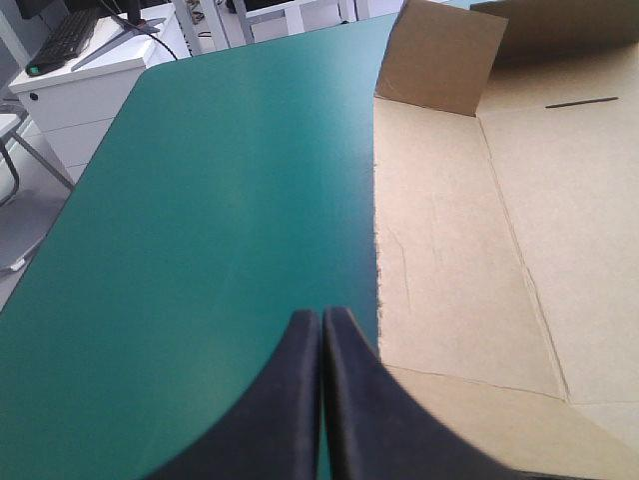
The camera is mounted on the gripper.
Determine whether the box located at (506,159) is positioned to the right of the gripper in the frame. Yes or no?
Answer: yes
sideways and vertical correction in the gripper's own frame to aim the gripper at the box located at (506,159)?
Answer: right 15.5 centimeters; down 2.7 centimeters
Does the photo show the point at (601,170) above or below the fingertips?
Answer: above
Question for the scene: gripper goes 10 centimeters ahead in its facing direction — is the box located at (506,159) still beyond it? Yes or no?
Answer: yes
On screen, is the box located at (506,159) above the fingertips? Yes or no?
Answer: yes
